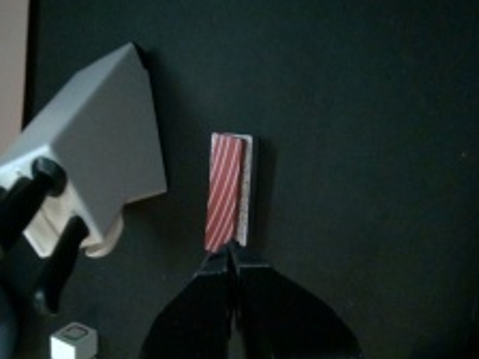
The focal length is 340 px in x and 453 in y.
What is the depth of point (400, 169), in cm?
25.2
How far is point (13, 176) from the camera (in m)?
0.216
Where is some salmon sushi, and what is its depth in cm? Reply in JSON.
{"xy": [229, 193], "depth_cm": 28.0}
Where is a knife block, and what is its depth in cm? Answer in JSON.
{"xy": [95, 146], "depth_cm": 24.3}
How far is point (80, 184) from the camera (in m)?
0.222
